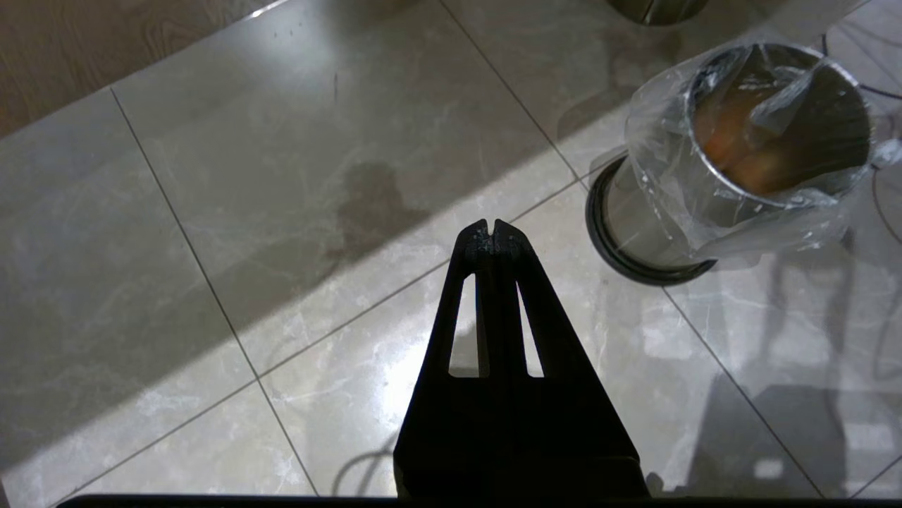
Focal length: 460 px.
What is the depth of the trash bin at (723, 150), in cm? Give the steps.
Actual size ≈ 21.8 cm
Edge pixels: (699, 57), (749, 251)
Apparent size = √((749 − 699)² + (251 − 57)²) = 200 px
Depth = focal length × actual size / apparent size = 460 × 21.8 / 200 = 50.1 cm
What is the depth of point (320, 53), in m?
0.85
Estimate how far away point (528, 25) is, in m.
0.87
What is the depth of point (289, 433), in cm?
67.2
